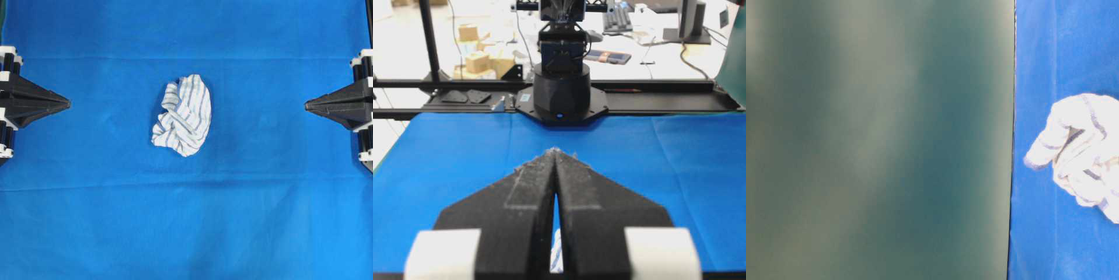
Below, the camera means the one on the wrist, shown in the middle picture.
Is the separation between the spot at (407, 180) and the camera under 100 centimetres?
Yes
For the log: distance between the spot at (613, 94) and the keyboard at (618, 20) in centimeters? No need to be exact. Write numbers in words.
Eighty-two centimetres
Kindly provide the distance between the spot at (423, 206) and the spot at (671, 164). In centimeters, please. No need to be exact. Write numbers in words.
Forty centimetres
Compute the depth of the keyboard at (618, 20) in camera coordinates. In centimeters, please. No need to be exact. Write numbers in words.
One hundred fifty-nine centimetres
The spot at (700, 132) and the spot at (407, 180): distance in centimeters? No need to be exact. Write numbers in words.
Fifty-four centimetres
